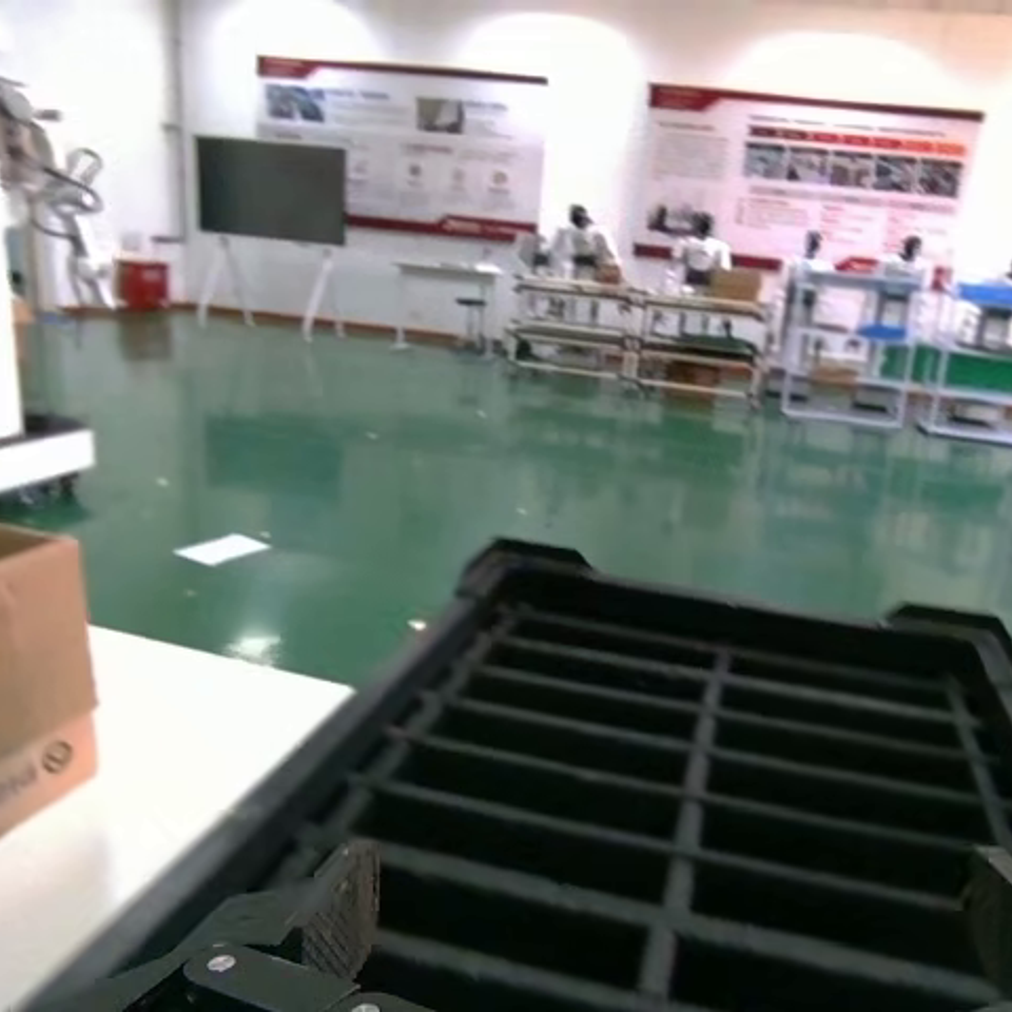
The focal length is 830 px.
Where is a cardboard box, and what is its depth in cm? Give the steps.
Position in the image: (20, 701)
Edges: (20, 530), (20, 821)
Span in pixels = 821 − 530 = 291 px
Physical span ≈ 17.3 cm
Distance from the camera = focal length × physical span / span in pixels = 830 × 17.3 / 291 = 49.3 cm
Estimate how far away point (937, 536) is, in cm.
372.3
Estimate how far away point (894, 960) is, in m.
0.32
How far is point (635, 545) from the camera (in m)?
3.24
